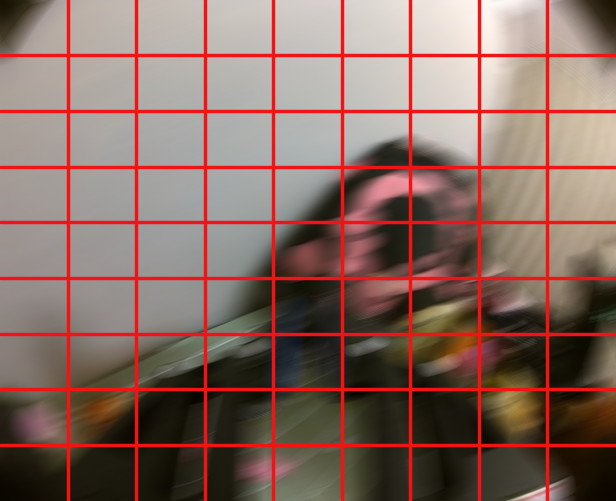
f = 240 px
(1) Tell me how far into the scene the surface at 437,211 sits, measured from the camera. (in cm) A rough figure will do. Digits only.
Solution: 35
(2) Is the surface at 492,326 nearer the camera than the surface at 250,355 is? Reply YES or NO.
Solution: NO
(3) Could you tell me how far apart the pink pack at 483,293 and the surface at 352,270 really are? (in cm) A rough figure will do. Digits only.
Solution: 17
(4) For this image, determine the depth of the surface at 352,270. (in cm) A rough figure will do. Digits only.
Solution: 31
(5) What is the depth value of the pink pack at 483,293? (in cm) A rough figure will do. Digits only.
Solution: 18
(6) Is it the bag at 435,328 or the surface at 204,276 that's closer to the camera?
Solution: surface at 204,276
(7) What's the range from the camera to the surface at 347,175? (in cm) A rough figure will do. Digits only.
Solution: 29
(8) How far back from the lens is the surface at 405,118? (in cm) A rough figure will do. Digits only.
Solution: 32
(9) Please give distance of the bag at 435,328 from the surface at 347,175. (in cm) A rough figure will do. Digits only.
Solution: 25
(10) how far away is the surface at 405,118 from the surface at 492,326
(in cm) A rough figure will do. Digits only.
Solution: 33
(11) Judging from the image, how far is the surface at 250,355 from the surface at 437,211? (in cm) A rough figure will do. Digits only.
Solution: 39
